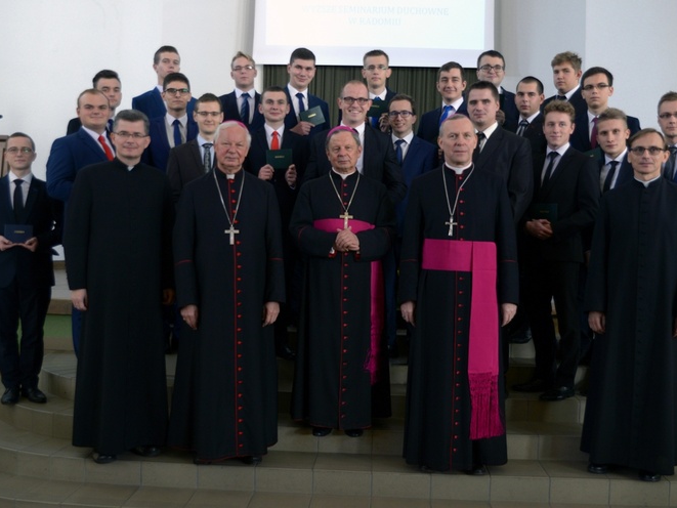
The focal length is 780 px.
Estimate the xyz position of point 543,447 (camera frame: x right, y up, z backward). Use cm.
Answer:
(113, -107, -430)

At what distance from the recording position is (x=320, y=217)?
170 inches

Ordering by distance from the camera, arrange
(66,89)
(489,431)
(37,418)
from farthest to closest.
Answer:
(66,89), (37,418), (489,431)

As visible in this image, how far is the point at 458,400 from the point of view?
13.1 feet

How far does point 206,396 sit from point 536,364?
206 centimetres

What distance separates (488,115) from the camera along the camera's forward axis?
14.9 feet

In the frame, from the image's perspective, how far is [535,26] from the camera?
9.75 m

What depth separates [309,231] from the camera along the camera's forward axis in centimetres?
423

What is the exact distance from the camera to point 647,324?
155 inches

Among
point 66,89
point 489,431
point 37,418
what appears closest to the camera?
point 489,431

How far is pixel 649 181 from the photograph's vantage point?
400 centimetres

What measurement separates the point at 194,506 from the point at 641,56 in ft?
24.0

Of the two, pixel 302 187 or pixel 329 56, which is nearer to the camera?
pixel 302 187

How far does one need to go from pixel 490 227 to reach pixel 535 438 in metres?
1.22

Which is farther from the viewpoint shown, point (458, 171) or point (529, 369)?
point (529, 369)

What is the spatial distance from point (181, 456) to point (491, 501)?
5.41 feet

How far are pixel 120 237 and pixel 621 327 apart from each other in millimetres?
2629

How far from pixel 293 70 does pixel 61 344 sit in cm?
290

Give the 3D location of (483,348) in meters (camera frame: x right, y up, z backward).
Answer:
(0.74, -0.48, -3.98)

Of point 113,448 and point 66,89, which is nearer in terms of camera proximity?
point 113,448

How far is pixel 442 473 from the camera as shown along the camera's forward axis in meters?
4.03

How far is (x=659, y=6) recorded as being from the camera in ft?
28.5

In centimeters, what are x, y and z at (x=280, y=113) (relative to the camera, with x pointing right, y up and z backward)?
(-37, 90, -498)
